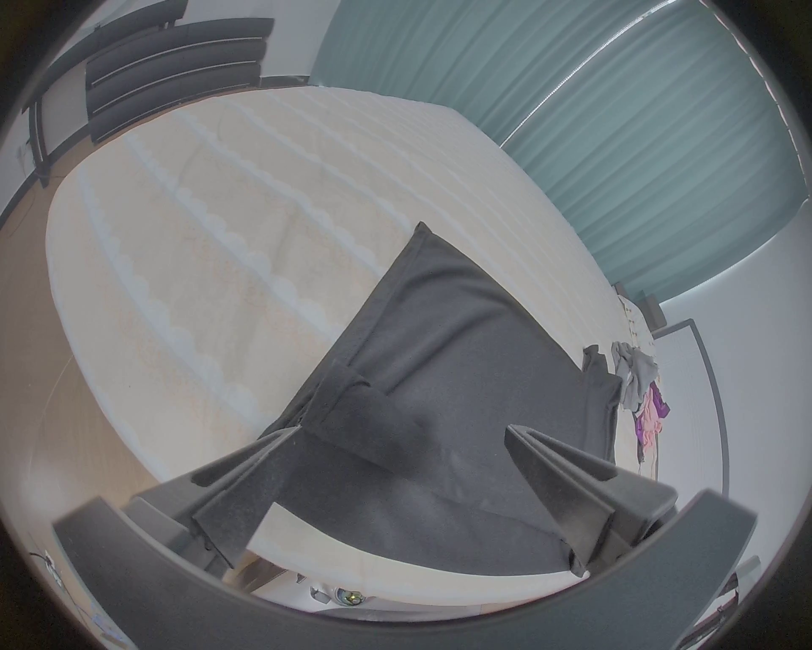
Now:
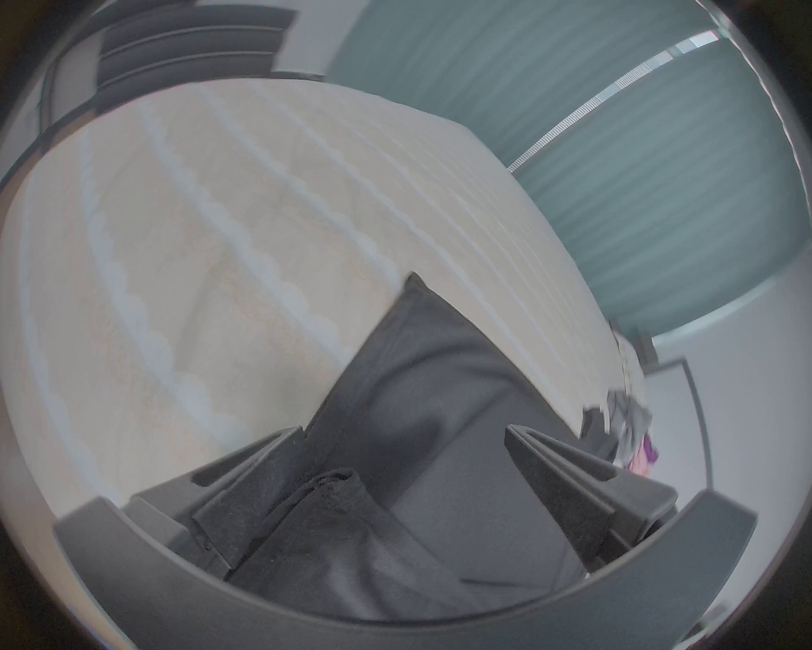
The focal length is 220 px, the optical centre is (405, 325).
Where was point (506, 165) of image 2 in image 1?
[496, 141]
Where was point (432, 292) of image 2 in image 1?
[436, 235]
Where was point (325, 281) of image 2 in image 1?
[361, 226]
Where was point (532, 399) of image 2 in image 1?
[528, 321]
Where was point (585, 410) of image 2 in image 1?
[585, 349]
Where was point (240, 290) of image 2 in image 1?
[307, 230]
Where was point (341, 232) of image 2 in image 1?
[366, 197]
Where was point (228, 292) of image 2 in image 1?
[300, 231]
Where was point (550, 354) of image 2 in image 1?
[544, 294]
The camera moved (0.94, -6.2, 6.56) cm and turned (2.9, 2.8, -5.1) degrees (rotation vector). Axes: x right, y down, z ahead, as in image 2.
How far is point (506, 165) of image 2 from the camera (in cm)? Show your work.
In image 1: (496, 141)
Lens distortion: too large to triangulate
Depth by eye ~ 110.2 cm
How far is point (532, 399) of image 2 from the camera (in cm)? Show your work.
In image 1: (528, 321)
Lens distortion: too large to triangulate
Depth by eye ~ 23.0 cm
